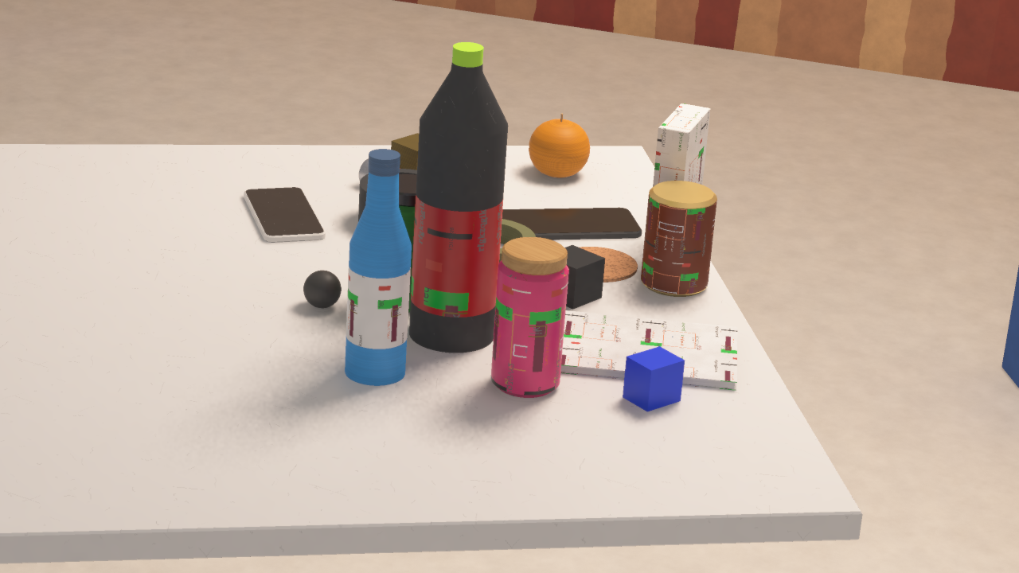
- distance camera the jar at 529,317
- Approximately 7.1 ft
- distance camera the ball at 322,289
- Approximately 7.7 ft
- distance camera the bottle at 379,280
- Approximately 7.1 ft
